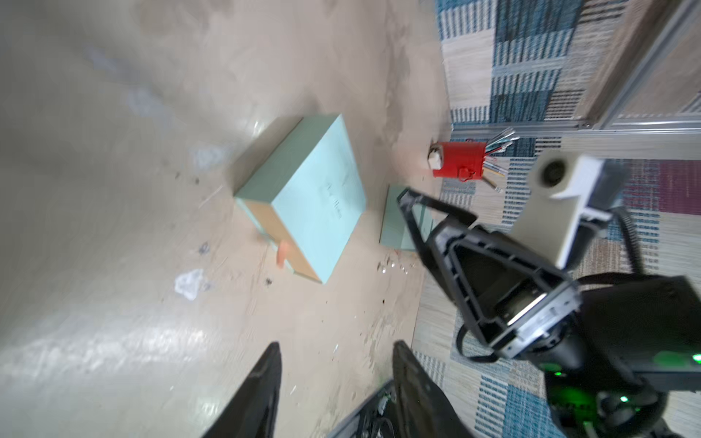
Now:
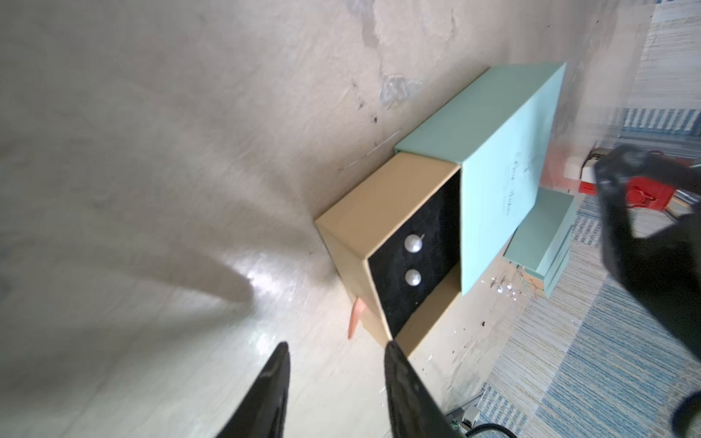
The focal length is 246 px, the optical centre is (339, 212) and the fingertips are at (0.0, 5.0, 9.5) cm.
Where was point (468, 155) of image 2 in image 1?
[274, 196]
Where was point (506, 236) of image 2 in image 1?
[348, 233]
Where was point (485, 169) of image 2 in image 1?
[298, 198]
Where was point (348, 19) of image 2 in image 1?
[143, 121]
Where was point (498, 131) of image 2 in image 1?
[295, 174]
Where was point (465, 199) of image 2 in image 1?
[287, 223]
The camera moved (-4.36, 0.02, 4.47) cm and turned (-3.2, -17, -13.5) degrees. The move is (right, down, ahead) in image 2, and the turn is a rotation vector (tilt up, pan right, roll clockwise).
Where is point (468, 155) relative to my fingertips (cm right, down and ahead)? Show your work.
Match in image 1: (274, 196)
Lens distortion: small
Without the rotation = (274, 196) rotated by (3.2, 17, 13.5) degrees = (355, 177)
Shift in x = 355 − 468 = -113 px
Pixels from centre = 355 − 339 = 16 px
Depth = (focal length × move right − pixels from centre × move ahead) / shift = (246 × (-4.36) − 16 × 4.47) / (-113) = (-1072.56 − 71.52) / (-113) = -1144.08 / (-113) = 10.1 cm
Right of the camera = (x − centre x) × depth / focal length = (468 − 339) × 10.1 / 246 = 5.3 cm
Down from the camera = (y − centre y) × depth / focal length = (155 − 212) × 10.1 / 246 = -2.3 cm
From the fingertips = (right, down, depth) − fingertips = (5.3, -2.3, 10.1) − (0.0, 5.0, 9.5) = (5.3, -7.3, 0.6) cm
Between the fingers? no
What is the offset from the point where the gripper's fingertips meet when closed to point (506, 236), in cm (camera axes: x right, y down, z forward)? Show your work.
Match in image 1: (348, 233)
Lens distortion: small
Without the rotation = (348, 233) rotated by (3.2, 17, 13.5) degrees = (419, 231)
Shift in x = 419 − 506 = -87 px
Pixels from centre = 419 − 339 = 80 px
Depth = (focal length × move right − pixels from centre × move ahead) / shift = (246 × (-4.36) − 80 × 4.47) / (-87) = (-1072.56 − 357.6) / (-87) = -1430.16 / (-87) = 16.4 cm
Right of the camera ≈ 11.3 cm
Down from the camera ≈ 1.5 cm
From the fingertips = (right, down, depth) − fingertips = (11.3, 1.5, 16.4) − (0.0, 5.0, 9.5) = (11.3, -3.5, 6.9) cm
Between the fingers? no
